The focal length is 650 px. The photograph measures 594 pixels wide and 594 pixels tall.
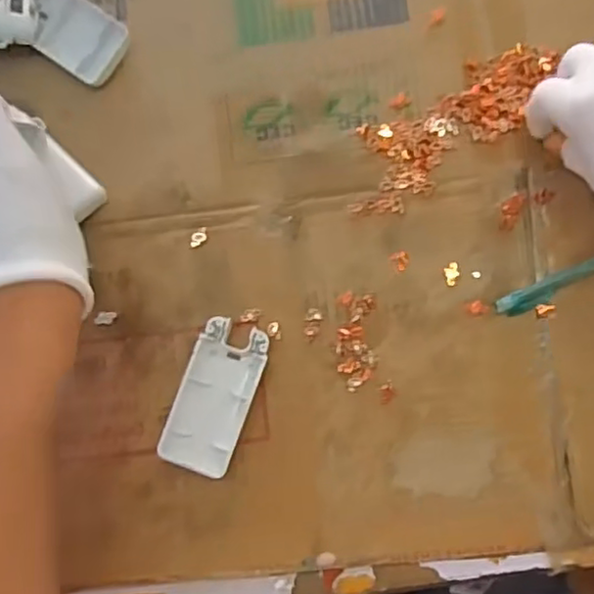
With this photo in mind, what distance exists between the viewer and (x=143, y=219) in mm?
436

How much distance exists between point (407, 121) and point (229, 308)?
16.7 cm

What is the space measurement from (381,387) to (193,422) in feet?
0.39

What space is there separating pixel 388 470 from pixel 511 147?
220 millimetres

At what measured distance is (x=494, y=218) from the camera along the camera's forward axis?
418 millimetres

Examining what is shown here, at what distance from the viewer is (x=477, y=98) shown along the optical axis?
1.410 feet

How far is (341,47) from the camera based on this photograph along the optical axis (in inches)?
17.56

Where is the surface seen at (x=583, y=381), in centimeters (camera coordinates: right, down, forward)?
(17.8, 5.2, 39.8)

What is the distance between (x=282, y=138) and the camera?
438mm

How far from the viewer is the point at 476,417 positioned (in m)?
0.40

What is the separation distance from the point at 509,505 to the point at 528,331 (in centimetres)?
10.8

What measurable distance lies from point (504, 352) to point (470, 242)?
0.07 meters

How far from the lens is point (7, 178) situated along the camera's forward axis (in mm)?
346

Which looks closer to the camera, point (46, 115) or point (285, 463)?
point (285, 463)

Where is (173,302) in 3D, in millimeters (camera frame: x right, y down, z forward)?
(-80, 5, 426)

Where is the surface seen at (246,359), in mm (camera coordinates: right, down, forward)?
(-32, 40, 413)

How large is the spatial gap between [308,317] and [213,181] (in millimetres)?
110

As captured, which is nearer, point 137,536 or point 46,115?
point 137,536

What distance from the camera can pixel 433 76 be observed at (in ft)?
1.44

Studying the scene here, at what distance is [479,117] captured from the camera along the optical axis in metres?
0.43
